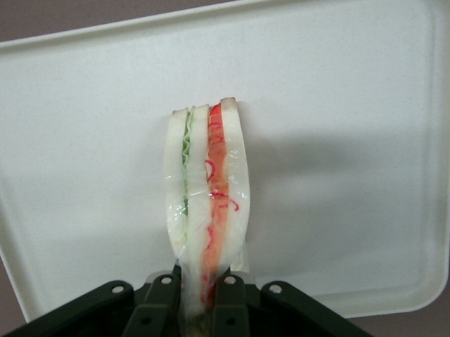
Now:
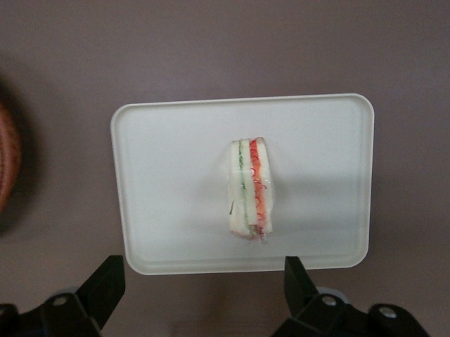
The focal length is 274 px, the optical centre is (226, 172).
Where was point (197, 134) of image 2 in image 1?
[109, 98]
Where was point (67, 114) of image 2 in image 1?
out of view
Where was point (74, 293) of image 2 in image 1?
on the gripper
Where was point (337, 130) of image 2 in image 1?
[381, 59]
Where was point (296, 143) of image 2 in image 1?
[300, 95]
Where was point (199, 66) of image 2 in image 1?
out of view
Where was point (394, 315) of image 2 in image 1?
on the gripper
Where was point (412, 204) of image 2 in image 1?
out of view
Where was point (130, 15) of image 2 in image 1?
out of view
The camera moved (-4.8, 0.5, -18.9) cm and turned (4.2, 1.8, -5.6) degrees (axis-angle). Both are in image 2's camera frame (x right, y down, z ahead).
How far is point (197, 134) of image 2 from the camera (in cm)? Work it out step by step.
Same point in image 1: (109, 98)
Lens distortion: small
Corrected for the turn = (109, 98) rotated by (-4.2, -1.8, 5.6) degrees = (108, 107)
Parallax in x = 108 - 197 = -89 px
Pixels from centre = 108 - 226 = -118 px
Depth = (focal length * move right - pixels from centre * move ahead) / parallax = (274 * (-4.8) - (-118) * (-18.9)) / (-89) = (-1315.2 - 2230.2) / (-89) = -3545.4 / (-89) = 39.8 cm
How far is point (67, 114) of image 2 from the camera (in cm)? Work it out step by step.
Same point in image 1: out of view, so can't triangulate
Depth: about 39.7 cm
